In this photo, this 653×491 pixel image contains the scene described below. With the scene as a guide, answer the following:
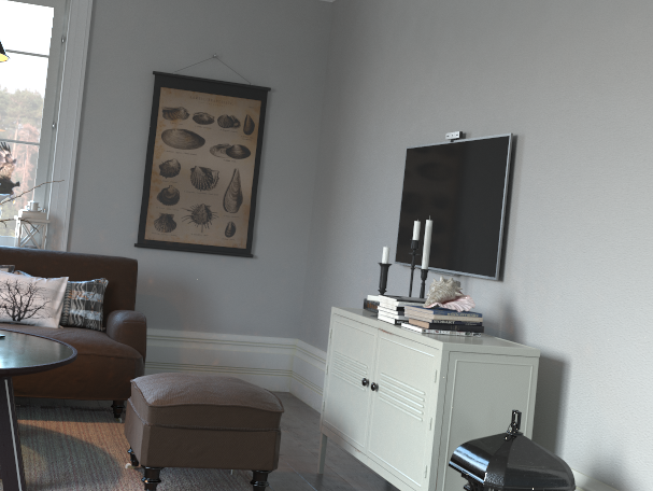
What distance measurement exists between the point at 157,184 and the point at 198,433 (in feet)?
9.07

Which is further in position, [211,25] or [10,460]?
[211,25]

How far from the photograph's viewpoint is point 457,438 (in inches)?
131

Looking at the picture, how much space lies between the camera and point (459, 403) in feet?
10.9

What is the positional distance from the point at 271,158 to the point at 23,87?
1.67m

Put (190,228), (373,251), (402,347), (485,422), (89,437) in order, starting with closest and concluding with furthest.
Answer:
1. (485,422)
2. (402,347)
3. (89,437)
4. (373,251)
5. (190,228)

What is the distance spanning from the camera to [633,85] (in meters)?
3.28

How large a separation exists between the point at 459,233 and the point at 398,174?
2.96ft

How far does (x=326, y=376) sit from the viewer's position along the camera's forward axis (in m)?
4.36

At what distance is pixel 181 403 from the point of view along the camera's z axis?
141 inches

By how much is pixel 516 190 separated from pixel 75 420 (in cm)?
248

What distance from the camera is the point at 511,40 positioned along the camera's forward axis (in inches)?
161

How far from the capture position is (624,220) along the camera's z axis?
3.27 metres

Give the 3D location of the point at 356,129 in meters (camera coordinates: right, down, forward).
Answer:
(0.18, -0.70, 5.79)

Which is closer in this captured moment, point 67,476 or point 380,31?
point 67,476

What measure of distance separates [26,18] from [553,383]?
4.03m

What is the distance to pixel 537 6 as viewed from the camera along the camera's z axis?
3.92 m

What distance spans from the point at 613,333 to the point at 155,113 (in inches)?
143

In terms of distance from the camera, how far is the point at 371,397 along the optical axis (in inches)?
152

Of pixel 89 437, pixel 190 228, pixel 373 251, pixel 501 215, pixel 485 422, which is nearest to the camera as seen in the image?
pixel 485 422

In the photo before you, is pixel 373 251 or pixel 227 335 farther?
pixel 227 335

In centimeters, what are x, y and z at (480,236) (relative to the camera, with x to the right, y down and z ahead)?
(66, -4, 412)

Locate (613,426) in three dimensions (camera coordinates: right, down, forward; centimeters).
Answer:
(95, 60, 323)
